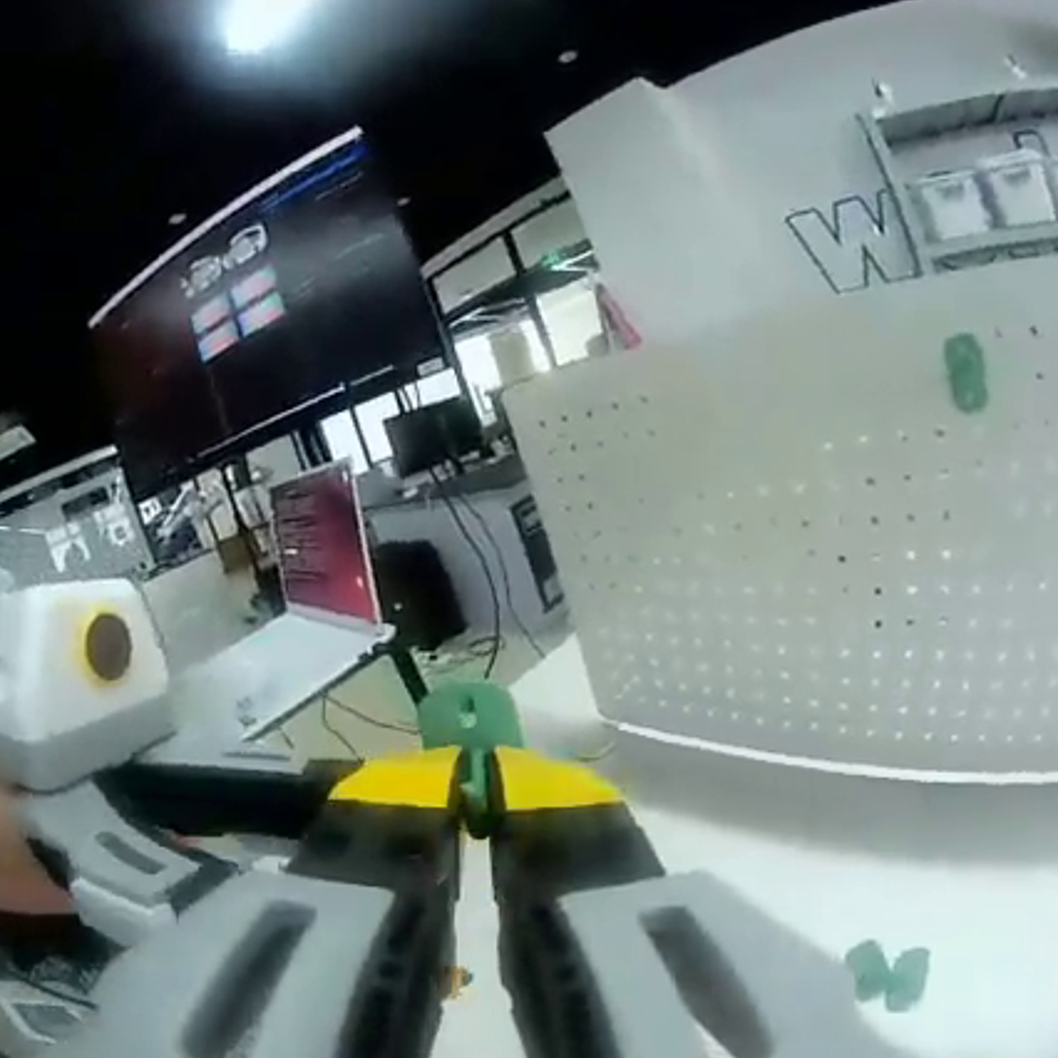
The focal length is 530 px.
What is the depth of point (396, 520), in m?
2.941
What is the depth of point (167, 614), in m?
3.642
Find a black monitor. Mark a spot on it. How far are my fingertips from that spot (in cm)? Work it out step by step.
Where the fingertips would meet: pixel (512, 716), depth ≈ 12.8 cm
Black monitor: pixel (440, 433), depth ≈ 303.8 cm
Forward = object depth − fingertip depth = 303.8 − 12.8 = 291.0 cm
Right of the fingertips ≈ -17.6 cm
Down from the fingertips ≈ -45.6 cm
Straight-line distance = √(forward² + right² + down²) = √(291.0² + (-17.6)² + (-45.6)²) = 295.1 cm
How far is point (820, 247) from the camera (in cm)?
193.9
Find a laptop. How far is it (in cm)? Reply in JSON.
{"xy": [252, 686], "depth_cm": 67.2}
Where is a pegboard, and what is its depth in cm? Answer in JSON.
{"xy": [825, 565], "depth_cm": 29.5}
